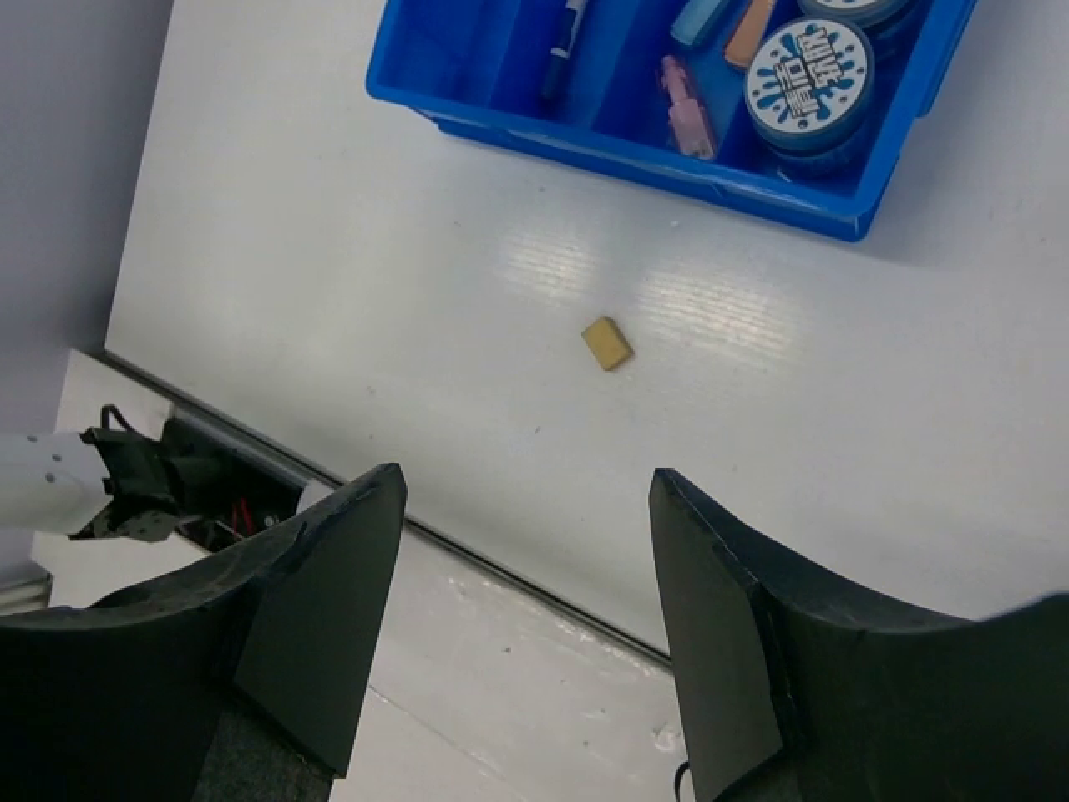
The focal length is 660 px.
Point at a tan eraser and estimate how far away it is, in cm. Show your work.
Pixel: (607, 343)
Edges: (593, 322), (620, 363)
Apparent size = √((620 - 593)² + (363 - 322)²) = 49 px
Physical size ≈ 3.4 cm
Depth = focal length × physical size / apparent size = 660 × 3.4 / 49 = 45.8 cm
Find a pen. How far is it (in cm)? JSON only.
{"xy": [562, 57], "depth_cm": 46.3}
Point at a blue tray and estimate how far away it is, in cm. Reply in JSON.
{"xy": [461, 62], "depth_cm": 50.9}
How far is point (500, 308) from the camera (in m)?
0.505
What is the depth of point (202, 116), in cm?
66.1
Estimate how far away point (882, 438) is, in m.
0.387
